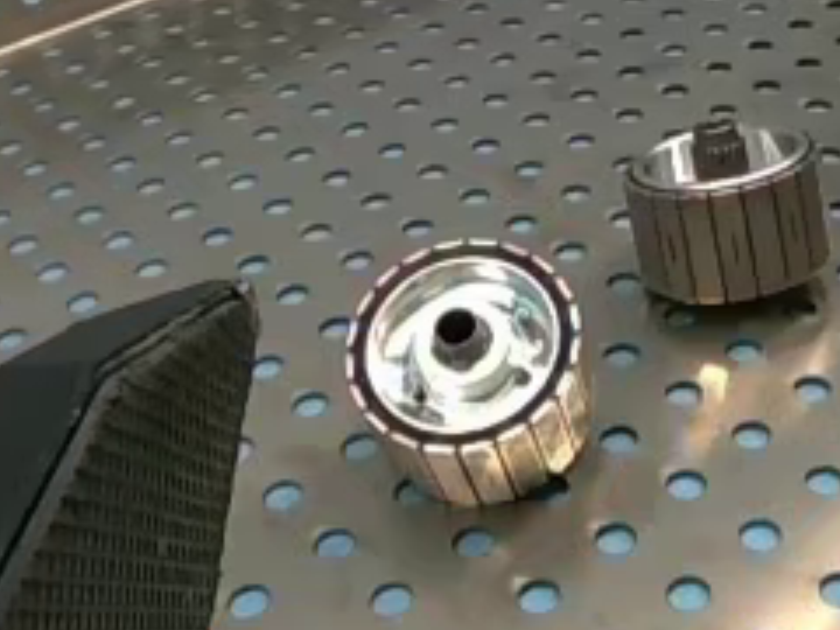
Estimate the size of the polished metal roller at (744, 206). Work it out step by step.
Actual size ≈ 3.6 cm
Edge pixels: (635, 226), (821, 193)
Apparent size = √((821 − 635)² + (226 − 193)²) = 189 px
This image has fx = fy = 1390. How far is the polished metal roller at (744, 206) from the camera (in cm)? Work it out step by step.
Depth = focal length × actual size ÷ apparent size = 1390 × 3.6 ÷ 189 = 26.5 cm
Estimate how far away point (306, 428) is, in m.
0.253
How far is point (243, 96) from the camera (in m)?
0.364
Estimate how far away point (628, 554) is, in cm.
22.1
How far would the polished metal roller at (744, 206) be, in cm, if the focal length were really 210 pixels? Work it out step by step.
Depth = focal length × actual size ÷ apparent size = 210 × 3.6 ÷ 189 = 4.0 cm
